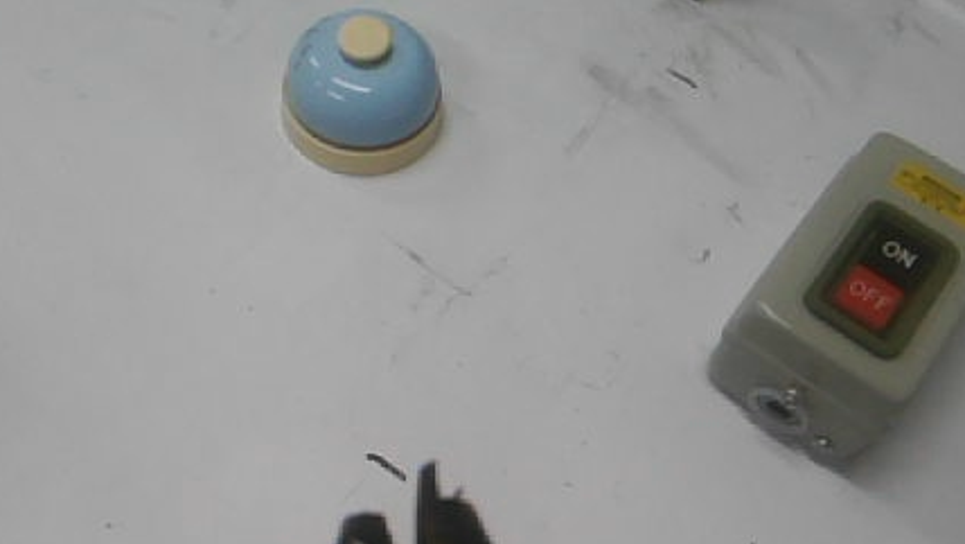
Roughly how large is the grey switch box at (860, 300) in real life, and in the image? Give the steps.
Actual size ≈ 10.7 cm
Edge pixels: (769, 431), (953, 169)
Size in the image = √((953 - 769)² + (431 - 169)²) = 320 px
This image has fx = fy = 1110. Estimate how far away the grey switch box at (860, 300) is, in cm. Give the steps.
Depth = focal length · actual size / size in the image = 1110 · 10.7 / 320 = 37.1 cm
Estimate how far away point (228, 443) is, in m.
0.36
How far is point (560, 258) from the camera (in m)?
0.41
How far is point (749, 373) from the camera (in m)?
0.36
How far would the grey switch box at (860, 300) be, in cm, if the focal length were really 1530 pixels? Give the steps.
Depth = focal length · actual size / size in the image = 1530 · 10.7 / 320 = 51.2 cm
